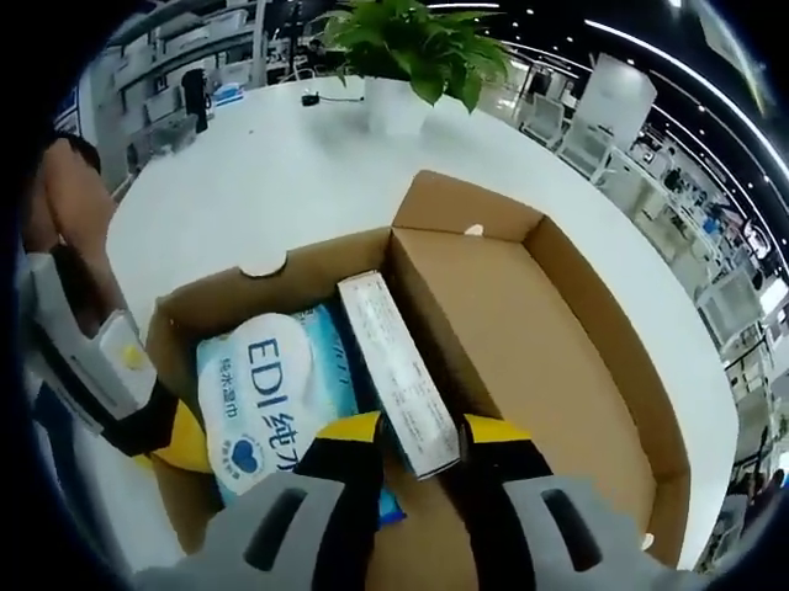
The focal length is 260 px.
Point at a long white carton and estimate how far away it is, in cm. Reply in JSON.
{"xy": [412, 403], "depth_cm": 11.7}
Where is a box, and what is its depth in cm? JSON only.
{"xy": [524, 339], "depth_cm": 13.4}
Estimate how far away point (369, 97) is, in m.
0.397
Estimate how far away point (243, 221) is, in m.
0.256
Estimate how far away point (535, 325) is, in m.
0.150
